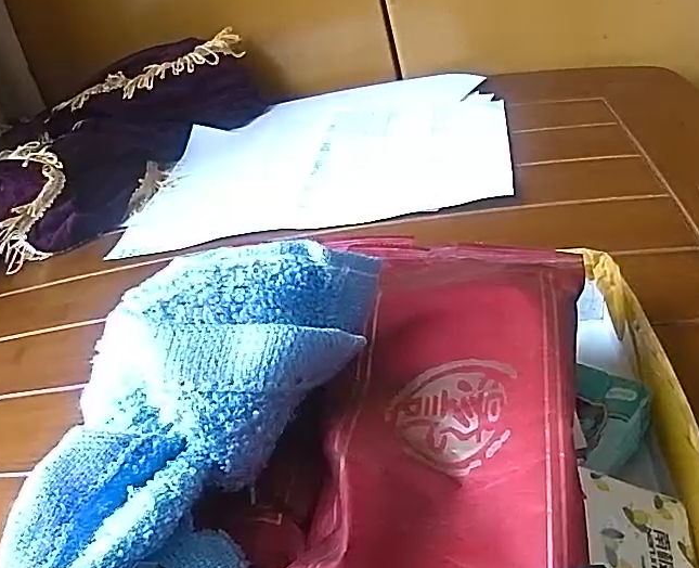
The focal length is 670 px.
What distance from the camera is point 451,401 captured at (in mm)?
175

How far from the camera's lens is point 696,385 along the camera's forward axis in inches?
10.20

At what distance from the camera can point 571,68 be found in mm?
645

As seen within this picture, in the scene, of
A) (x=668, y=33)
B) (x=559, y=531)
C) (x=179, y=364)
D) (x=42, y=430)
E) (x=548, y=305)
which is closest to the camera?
(x=559, y=531)

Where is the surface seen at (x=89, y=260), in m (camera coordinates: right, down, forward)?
(-0.198, -0.023, 0.485)

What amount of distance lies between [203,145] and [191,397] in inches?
19.79

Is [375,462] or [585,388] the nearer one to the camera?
[375,462]

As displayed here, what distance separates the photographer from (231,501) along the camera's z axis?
164 mm

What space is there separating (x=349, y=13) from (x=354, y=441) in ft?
1.923

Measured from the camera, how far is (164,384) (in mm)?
157

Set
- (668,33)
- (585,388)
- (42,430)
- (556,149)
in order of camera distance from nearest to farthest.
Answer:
(585,388) → (42,430) → (556,149) → (668,33)

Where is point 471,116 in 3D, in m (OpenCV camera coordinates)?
(0.102, -0.145, 0.551)

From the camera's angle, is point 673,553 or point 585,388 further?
point 585,388

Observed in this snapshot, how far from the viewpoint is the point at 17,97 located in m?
0.688

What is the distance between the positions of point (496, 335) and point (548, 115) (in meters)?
0.403

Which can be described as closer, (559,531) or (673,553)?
(559,531)

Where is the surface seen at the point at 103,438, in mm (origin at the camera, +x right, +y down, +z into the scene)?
(-60, 36, 151)

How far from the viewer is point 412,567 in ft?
0.444

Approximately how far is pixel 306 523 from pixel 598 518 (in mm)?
82

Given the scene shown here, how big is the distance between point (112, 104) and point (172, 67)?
68 millimetres

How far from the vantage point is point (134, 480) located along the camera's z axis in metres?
0.150

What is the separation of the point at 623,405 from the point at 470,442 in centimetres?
9.2

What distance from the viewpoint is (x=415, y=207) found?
432 mm
